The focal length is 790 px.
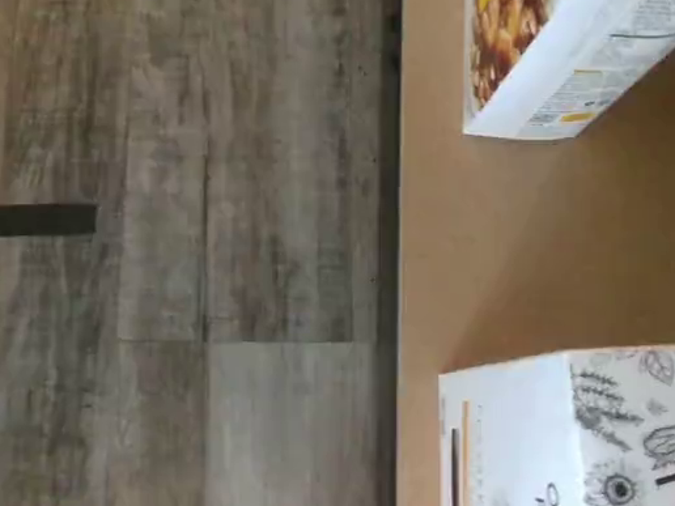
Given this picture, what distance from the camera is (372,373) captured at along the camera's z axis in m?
0.457

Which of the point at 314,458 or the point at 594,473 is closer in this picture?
the point at 594,473

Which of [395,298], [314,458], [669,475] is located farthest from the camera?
[314,458]

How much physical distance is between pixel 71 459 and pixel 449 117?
277 mm

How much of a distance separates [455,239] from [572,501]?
20.4 centimetres

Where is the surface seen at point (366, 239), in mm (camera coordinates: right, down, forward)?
(18, -8, 472)

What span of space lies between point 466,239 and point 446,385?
0.077 m

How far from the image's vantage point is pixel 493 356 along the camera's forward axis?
1.277 ft

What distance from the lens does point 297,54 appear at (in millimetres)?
491

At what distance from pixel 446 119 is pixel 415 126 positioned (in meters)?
0.017

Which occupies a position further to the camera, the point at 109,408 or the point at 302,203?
the point at 302,203

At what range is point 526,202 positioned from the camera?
1.325 ft

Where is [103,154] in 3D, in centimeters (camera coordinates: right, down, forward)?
(-13.9, -5.8, 46.9)

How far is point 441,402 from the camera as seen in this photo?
14.77 inches

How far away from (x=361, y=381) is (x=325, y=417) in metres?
0.030

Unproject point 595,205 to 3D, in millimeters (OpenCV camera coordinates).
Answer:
(131, -24, 406)

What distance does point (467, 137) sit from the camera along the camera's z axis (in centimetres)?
41.0

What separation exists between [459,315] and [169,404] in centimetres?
17.3

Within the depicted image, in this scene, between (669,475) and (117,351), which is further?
(117,351)

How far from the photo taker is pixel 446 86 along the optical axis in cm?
41.6

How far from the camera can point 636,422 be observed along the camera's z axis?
20.3 cm

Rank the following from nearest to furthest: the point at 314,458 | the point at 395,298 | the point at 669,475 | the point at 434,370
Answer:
the point at 669,475 → the point at 434,370 → the point at 395,298 → the point at 314,458

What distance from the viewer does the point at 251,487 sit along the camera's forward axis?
0.439 meters
